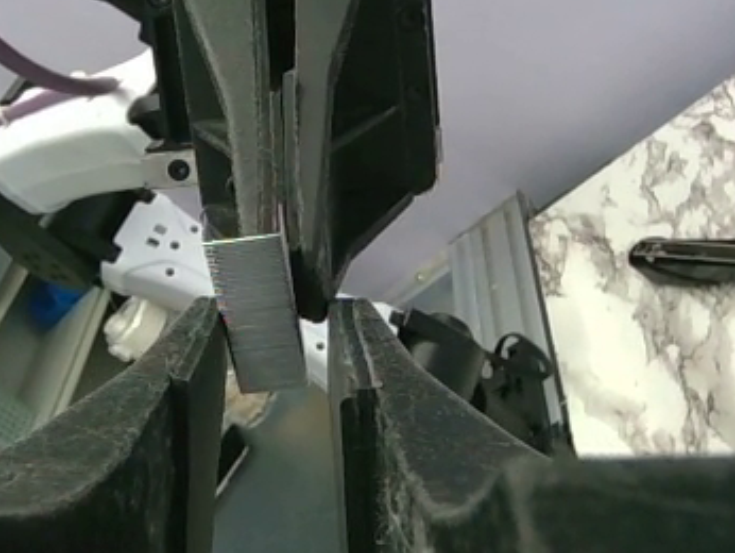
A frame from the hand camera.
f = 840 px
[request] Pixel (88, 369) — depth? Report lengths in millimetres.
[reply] 2563
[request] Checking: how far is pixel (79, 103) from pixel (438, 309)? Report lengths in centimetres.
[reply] 48.9
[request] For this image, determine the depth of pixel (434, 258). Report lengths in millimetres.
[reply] 890
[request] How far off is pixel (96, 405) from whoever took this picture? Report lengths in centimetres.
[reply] 9.3
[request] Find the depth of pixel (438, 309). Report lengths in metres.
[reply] 0.832
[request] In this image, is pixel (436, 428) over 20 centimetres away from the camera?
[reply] no
